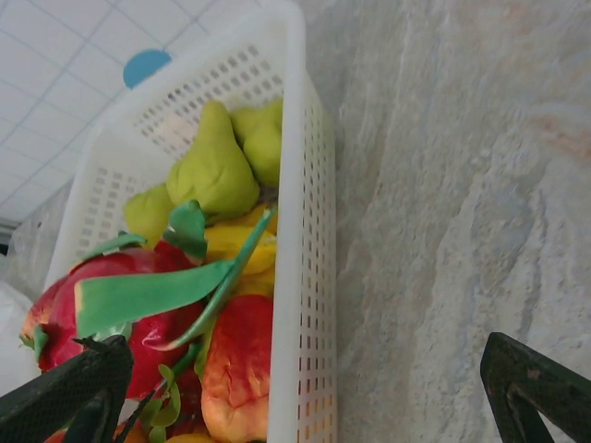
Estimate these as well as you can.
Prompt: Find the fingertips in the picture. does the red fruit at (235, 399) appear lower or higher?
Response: lower

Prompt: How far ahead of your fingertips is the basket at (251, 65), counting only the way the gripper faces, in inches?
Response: approximately 8.6 inches

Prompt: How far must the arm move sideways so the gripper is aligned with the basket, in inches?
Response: left 1.6 inches

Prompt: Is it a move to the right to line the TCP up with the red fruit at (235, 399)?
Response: no

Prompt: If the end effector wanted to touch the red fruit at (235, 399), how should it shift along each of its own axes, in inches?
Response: left 1.3 inches, down 3.0 inches and forward 1.8 inches

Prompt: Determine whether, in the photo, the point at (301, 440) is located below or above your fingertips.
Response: below

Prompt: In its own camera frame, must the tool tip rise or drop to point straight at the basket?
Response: up

